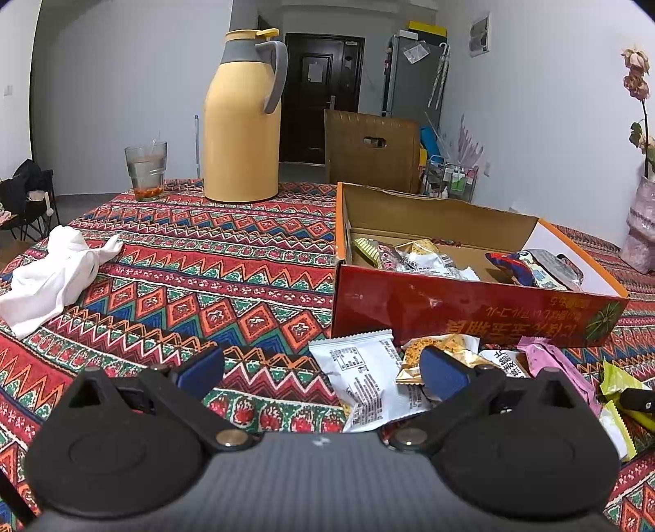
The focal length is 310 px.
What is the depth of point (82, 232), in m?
0.366
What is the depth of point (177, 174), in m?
2.545
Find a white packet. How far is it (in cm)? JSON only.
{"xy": [364, 381], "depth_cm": 16.9}
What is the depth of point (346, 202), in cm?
39.9
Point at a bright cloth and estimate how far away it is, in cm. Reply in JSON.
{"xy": [63, 271], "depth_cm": 22.2}
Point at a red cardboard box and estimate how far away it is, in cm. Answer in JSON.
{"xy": [471, 305], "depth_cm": 20.5}
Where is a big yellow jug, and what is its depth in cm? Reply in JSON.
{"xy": [242, 127], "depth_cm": 43.7}
